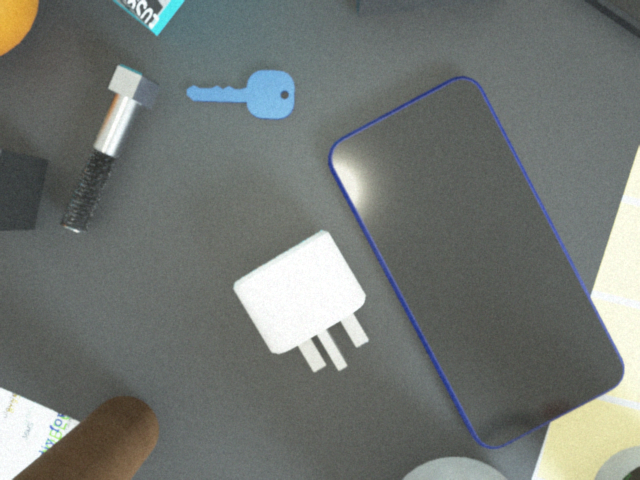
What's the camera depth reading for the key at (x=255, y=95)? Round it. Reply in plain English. From the lens, the key at (x=255, y=95) is about 0.23 m away.
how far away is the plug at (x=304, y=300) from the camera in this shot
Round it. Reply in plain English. From where the picture was taken, the plug at (x=304, y=300) is about 0.21 m away.
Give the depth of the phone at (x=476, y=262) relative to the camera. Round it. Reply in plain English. Measured from the camera, the phone at (x=476, y=262) is 0.23 m away.
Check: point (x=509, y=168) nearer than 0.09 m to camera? No.
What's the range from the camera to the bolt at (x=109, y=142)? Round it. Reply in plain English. The bolt at (x=109, y=142) appears at a camera distance of 0.22 m.
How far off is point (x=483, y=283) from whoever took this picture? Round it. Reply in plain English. The camera is separated from point (x=483, y=283) by 0.23 m.
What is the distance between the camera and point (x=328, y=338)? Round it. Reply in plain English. Relative to the camera, point (x=328, y=338) sits at a depth of 0.21 m.
